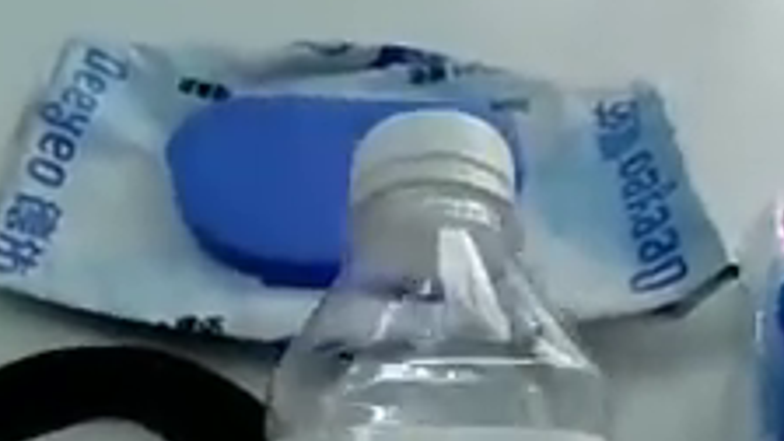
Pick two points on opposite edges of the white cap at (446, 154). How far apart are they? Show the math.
Real size ≈ 2.4 cm
Endpoints: (356, 158), (510, 152)
Size in pixels = √((510 - 356)² + (158 - 152)²) = 154 px
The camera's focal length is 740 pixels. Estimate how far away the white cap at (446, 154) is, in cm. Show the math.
Depth = focal length × real size / size in pixels = 740 × 2.4 / 154 = 11.5 cm
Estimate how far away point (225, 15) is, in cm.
30.0
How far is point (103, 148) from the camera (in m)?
0.22
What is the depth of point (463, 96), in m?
0.25
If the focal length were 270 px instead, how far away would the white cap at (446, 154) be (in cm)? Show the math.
Depth = focal length × real size / size in pixels = 270 × 2.4 / 154 = 4.2 cm
